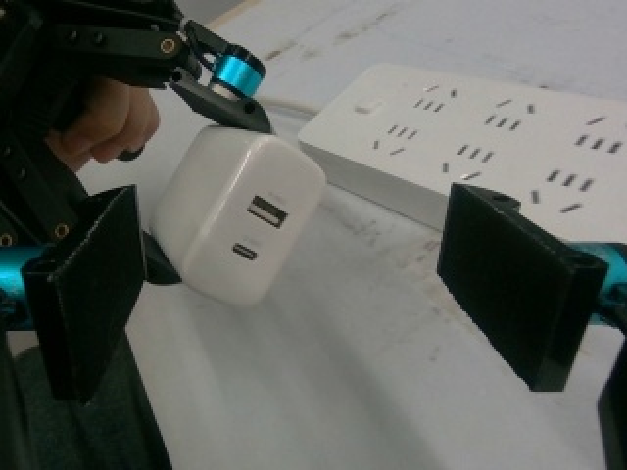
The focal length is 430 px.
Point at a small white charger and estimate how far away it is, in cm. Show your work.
Pixel: (241, 194)
Opposite edges: (190, 286), (275, 136)
Size in the image = √((275 − 190)² + (286 − 136)²) = 172 px
Real size ≈ 5.0 cm
Depth = focal length × real size ÷ size in the image = 430 × 5.0 ÷ 172 = 12.5 cm
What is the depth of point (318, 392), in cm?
19.0
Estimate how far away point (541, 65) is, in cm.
27.5
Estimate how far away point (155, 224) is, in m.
0.149
